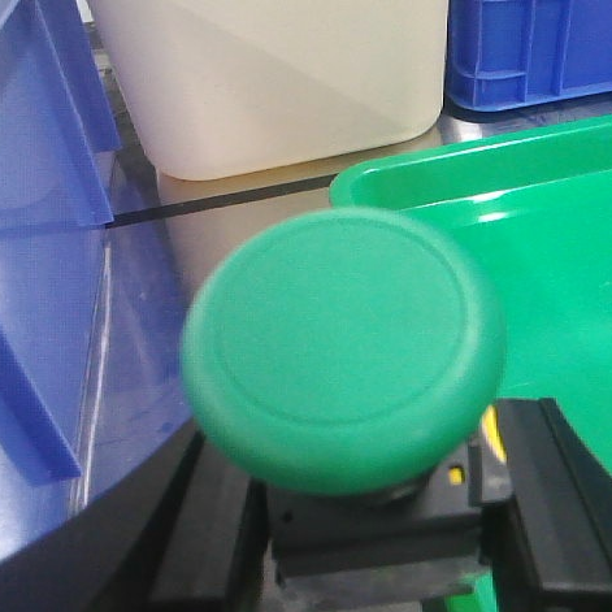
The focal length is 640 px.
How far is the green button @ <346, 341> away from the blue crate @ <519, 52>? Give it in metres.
Roughly 0.455 metres.
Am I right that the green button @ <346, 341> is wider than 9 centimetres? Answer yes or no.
No
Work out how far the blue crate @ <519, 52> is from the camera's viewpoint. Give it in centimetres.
Close to 47.5 centimetres.
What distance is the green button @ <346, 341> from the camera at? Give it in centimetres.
It's 7.1 centimetres away.
